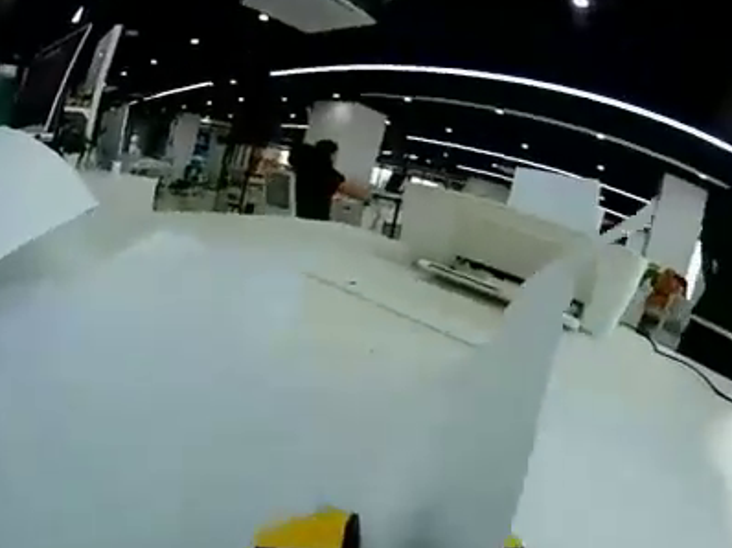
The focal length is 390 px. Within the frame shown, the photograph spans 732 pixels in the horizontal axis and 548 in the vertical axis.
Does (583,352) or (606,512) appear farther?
(583,352)

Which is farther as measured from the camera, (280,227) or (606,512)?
(280,227)

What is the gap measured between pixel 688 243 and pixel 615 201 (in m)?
1.360

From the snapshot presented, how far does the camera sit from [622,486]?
0.151 m

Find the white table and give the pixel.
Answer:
[718, 499]

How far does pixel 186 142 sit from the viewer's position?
491.6 cm

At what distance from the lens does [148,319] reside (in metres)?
0.226

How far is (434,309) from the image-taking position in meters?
0.418

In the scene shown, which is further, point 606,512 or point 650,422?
point 650,422

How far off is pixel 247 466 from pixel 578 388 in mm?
277

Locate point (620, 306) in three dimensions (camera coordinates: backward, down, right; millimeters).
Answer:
(-498, 35, 387)

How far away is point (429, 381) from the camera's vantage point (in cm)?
23.5

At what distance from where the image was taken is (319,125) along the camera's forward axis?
5507mm

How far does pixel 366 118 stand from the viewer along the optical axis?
5376 millimetres

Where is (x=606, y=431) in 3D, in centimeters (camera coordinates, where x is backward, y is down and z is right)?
(-21.3, 10.3, 16.6)

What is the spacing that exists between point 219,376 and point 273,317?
0.337ft

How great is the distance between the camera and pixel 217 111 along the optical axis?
485.2cm

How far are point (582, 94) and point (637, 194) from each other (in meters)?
2.588
